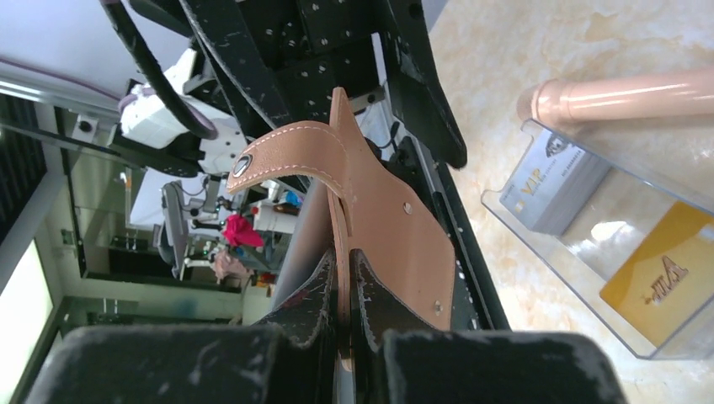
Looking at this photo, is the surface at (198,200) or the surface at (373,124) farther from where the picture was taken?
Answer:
surface at (198,200)
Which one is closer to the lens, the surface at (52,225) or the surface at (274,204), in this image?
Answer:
surface at (274,204)
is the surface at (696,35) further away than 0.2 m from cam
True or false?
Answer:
true
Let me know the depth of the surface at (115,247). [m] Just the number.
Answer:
4.579
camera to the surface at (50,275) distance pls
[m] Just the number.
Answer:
4.435
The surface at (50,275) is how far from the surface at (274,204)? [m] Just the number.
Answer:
4.945
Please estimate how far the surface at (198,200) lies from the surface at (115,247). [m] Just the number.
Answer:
4.525
